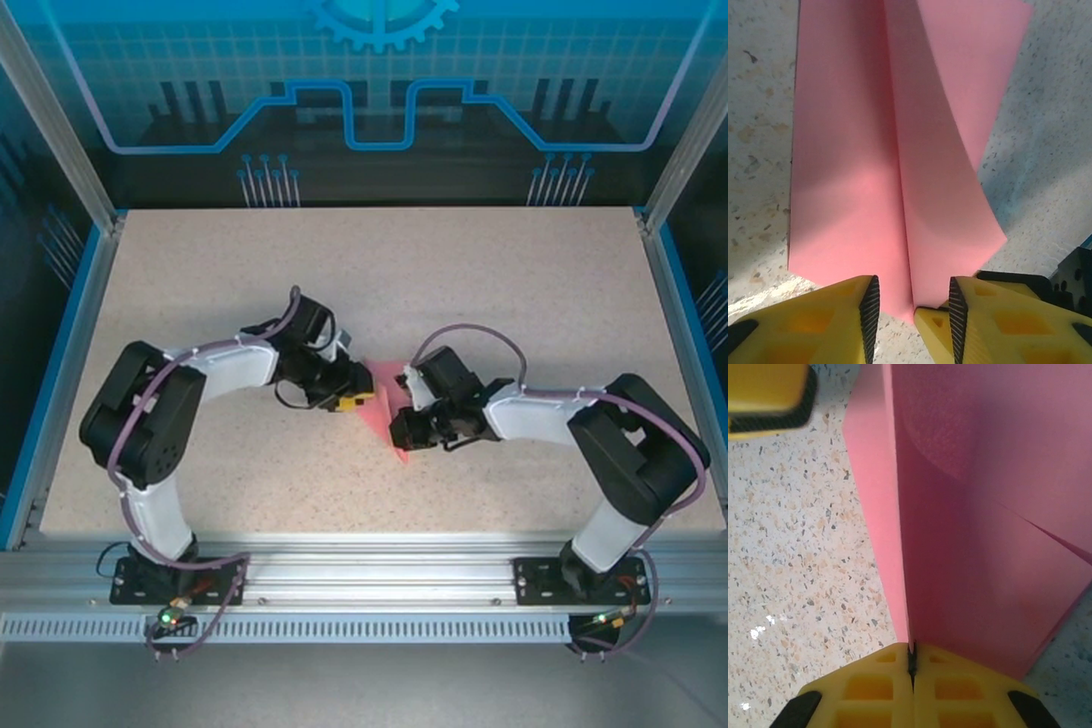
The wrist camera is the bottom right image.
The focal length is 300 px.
[INFO] Up/down (gripper camera) from the tool axis to the paper at [1007, 515]: up
[INFO] lateral correction for the paper at [1007, 515]: right
[INFO] the paper at [1007, 515] distance to camera (centimetres): 8.2
